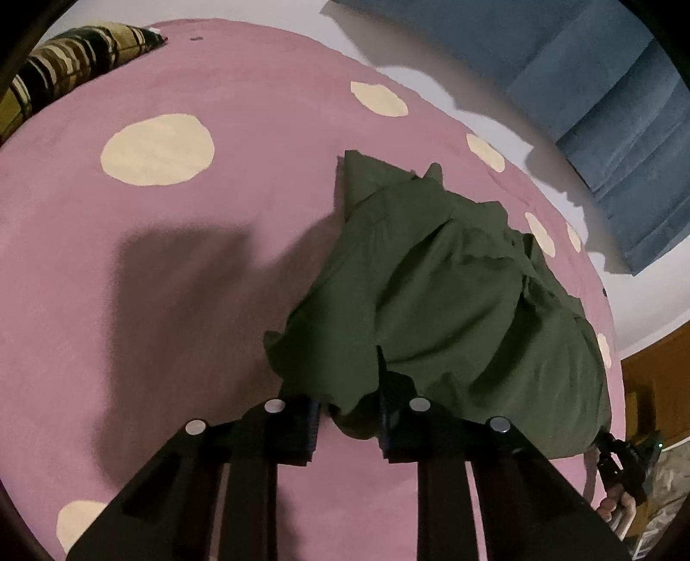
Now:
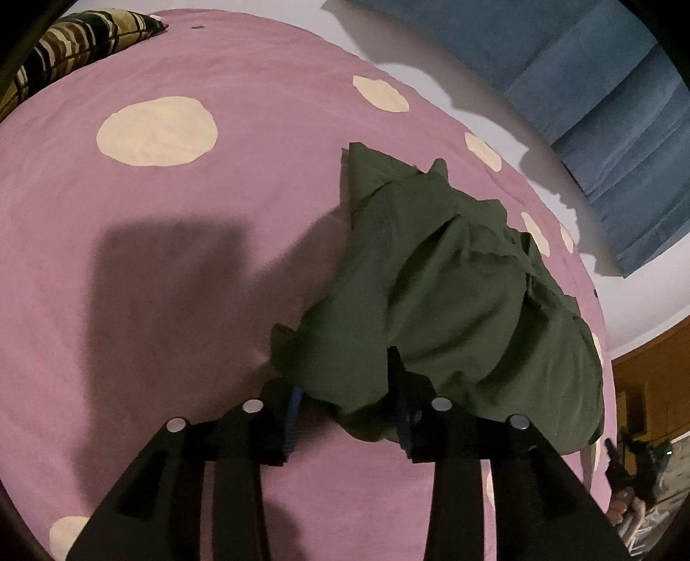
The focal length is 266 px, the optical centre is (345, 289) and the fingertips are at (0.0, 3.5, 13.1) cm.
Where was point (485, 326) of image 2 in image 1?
[478, 327]
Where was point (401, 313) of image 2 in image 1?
[391, 316]
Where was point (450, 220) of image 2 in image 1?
[443, 223]
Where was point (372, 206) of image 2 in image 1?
[362, 212]
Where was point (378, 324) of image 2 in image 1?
[365, 326]
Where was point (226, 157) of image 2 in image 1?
[223, 171]
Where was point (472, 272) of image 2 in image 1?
[466, 275]
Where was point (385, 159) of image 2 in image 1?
[380, 165]
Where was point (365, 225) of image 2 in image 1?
[353, 232]
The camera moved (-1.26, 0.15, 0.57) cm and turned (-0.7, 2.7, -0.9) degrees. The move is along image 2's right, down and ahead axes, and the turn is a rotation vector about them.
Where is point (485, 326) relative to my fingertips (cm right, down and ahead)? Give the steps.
Same point in image 1: (478, 327)
Lens distortion: too large to triangulate
Estimated depth ~ 15.4 cm
Right of the camera ~ 9.1 cm
Down from the camera ~ 2.4 cm
From the fingertips = (right, down, depth) - fingertips = (9.1, 2.4, 15.4) - (0.0, 3.5, 13.1) = (9.1, -1.1, 2.3) cm
Between the fingers? no
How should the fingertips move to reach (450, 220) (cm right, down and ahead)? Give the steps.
Same point in image 1: (443, 223)
Lens distortion: small
With the camera's turn undone = (443, 223) rotated by (0.7, -2.7, 0.9) degrees = (430, 222)
Disparity in x = 430 - 450 = -20 px
Pixels from centre = 430 - 345 = 85 px
Depth = (focal length * move right - pixels from centre * move ahead) / disparity = (266 * (-1.26) - 85 * 0.57) / (-20) = (-335.16 - 48.45) / (-20) = -383.61 / (-20) = 19.2 cm
Right of the camera ~ 8.2 cm
Down from the camera ~ -5.4 cm
From the fingertips = (right, down, depth) - fingertips = (8.2, -5.4, 19.2) - (0.0, 3.5, 13.1) = (8.2, -8.9, 6.1) cm
Between the fingers? no
